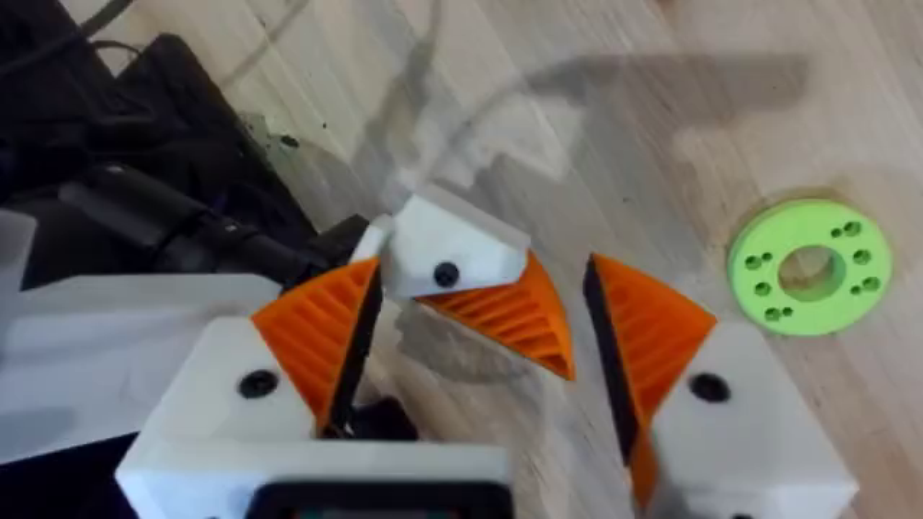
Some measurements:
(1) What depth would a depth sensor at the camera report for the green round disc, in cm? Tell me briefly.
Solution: Somewhere near 32.4 cm.
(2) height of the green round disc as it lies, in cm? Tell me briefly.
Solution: It stands 2.1 cm high.
